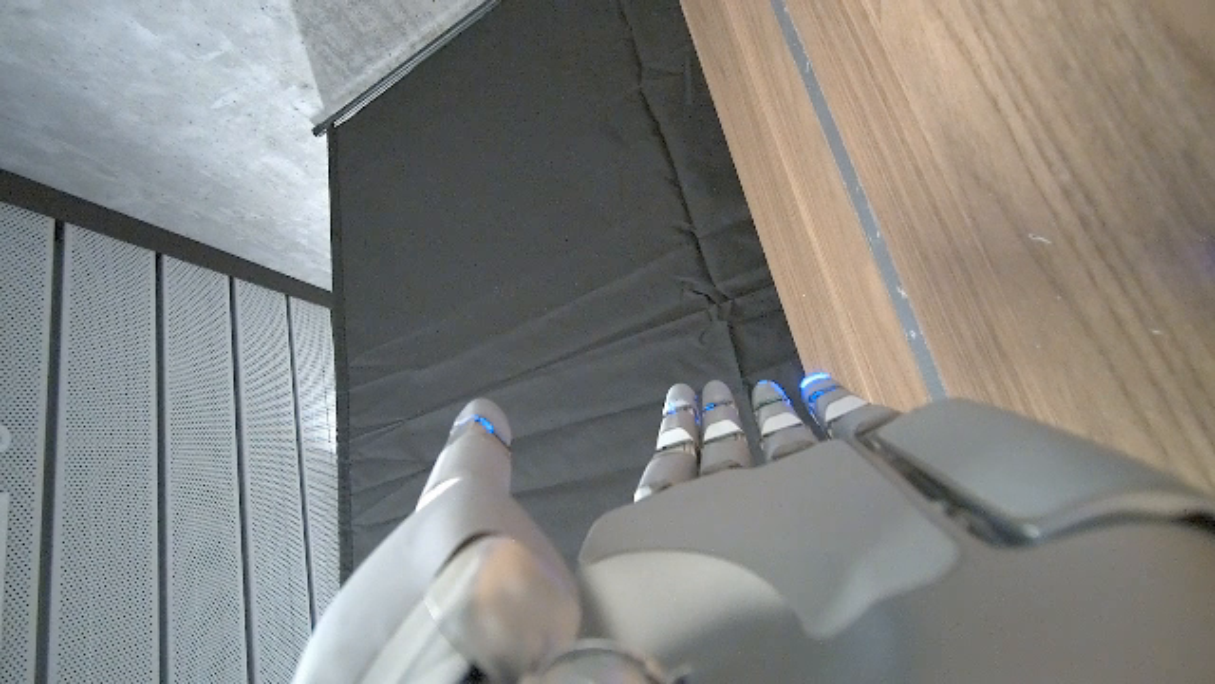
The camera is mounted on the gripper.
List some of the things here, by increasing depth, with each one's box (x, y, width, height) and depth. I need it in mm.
1. brown wooden panel: [683, 0, 243, 408]; 340 mm
2. black fabric backdrop: [330, 0, 469, 574]; 769 mm
3. white perforated panel: [161, 258, 86, 424]; 1148 mm
4. white perforated panel: [235, 281, 76, 403]; 1333 mm
5. white perforated panel: [290, 298, 50, 320]; 1675 mm

